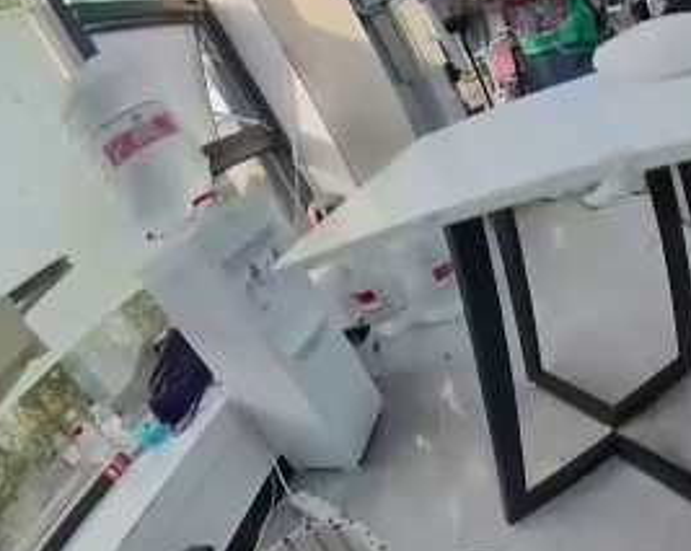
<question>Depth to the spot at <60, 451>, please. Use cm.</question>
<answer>about 95 cm</answer>
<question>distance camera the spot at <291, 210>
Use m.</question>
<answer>about 2.36 m</answer>
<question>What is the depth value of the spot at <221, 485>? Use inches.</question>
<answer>about 39 in</answer>
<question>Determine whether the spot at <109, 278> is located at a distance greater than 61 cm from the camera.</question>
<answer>yes</answer>
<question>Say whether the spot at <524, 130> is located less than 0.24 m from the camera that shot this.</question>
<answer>no</answer>
